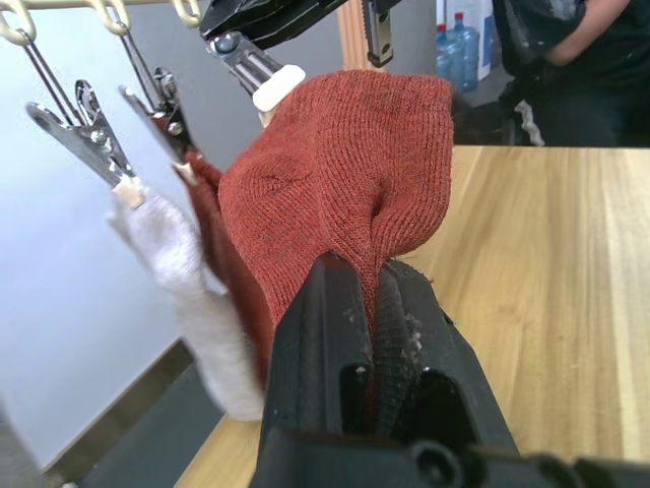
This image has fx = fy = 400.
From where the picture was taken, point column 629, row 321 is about 27cm away.
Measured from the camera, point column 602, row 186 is 39cm away.
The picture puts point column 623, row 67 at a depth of 87cm.
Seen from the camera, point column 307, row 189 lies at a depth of 11cm.
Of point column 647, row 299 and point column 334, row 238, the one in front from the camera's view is point column 334, row 238.
